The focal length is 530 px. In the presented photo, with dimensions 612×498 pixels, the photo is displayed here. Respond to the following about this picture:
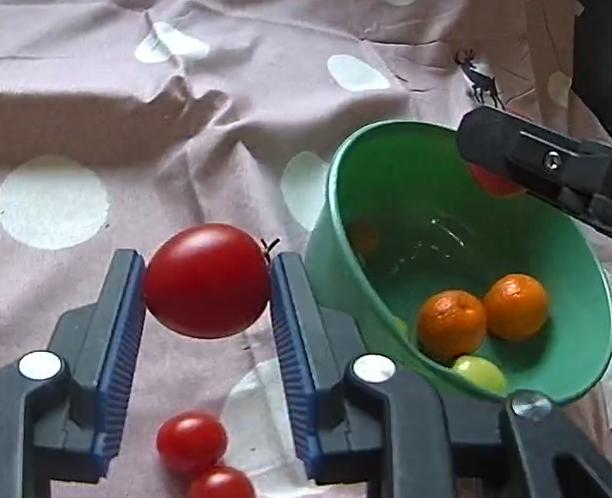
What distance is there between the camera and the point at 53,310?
24.1 cm

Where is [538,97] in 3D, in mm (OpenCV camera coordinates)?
(324, -187, 650)

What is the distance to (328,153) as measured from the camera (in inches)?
15.65

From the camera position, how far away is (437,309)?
30.3 cm

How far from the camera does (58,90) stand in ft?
0.948

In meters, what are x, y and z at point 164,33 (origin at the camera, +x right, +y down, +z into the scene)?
(-0.113, -0.174, 0.391)

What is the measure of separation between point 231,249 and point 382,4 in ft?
1.807

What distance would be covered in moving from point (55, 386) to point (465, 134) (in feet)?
0.430

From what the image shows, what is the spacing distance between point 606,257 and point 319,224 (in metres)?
0.399

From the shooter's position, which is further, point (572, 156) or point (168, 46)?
point (168, 46)

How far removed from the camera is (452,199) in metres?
0.374

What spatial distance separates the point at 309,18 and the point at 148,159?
11.80 inches

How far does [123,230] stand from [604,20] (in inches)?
31.28

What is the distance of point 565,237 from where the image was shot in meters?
0.341

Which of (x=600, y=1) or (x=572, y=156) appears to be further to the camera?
(x=600, y=1)

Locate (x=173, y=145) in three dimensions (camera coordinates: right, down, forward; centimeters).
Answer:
(-8.6, -6.6, 33.0)

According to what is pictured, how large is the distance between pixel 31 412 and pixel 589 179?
0.371 ft

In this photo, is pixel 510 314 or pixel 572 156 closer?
pixel 572 156

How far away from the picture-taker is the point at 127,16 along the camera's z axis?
41.2 centimetres

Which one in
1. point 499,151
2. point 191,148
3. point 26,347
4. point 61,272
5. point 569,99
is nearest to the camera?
point 499,151

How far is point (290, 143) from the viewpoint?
0.362 meters

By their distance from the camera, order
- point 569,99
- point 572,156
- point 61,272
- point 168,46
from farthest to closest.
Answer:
point 569,99
point 168,46
point 61,272
point 572,156

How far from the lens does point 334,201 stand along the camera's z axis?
25.4cm
